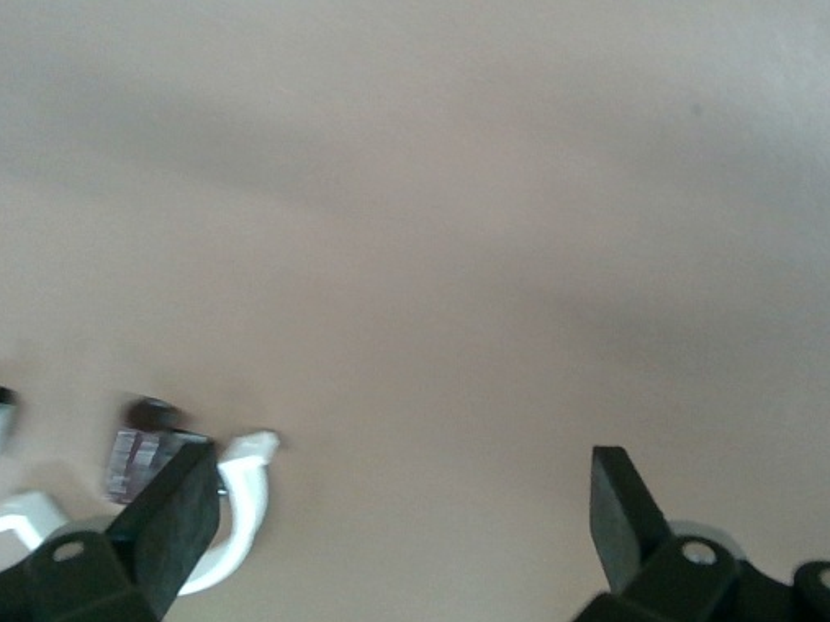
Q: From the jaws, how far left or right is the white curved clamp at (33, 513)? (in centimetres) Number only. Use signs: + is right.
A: -25.8
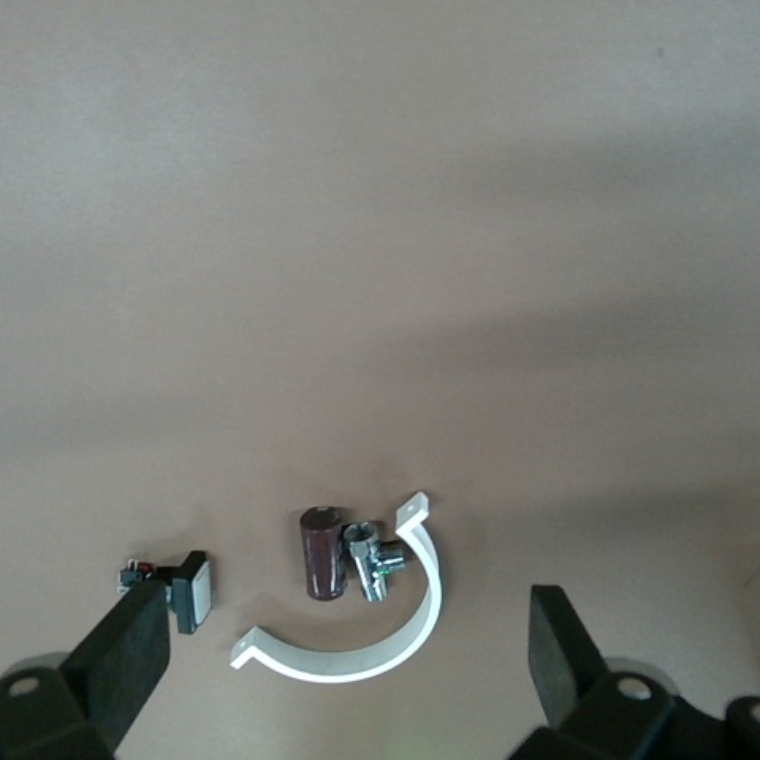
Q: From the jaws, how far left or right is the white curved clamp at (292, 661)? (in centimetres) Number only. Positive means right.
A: -6.3
